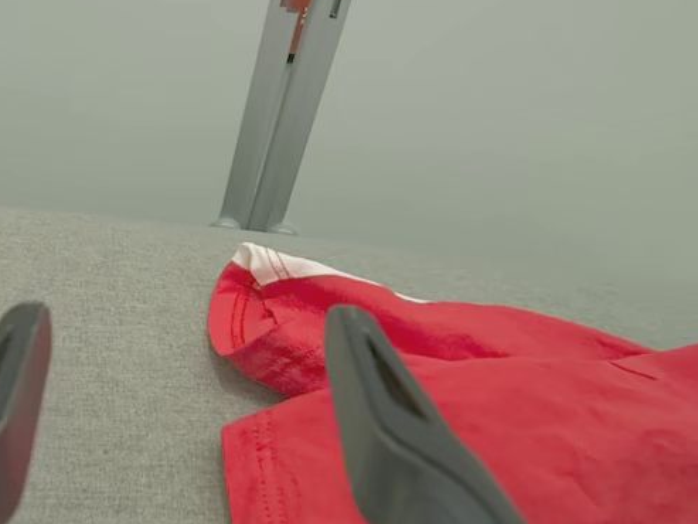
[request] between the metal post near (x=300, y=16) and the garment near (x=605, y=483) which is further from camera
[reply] metal post
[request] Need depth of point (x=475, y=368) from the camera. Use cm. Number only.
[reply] 31.7
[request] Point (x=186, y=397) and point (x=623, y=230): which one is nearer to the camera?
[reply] point (x=186, y=397)
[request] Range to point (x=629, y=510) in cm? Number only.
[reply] 27.9
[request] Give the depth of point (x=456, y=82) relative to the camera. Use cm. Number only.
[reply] 77.9
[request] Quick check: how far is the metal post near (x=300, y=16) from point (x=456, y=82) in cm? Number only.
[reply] 18.6
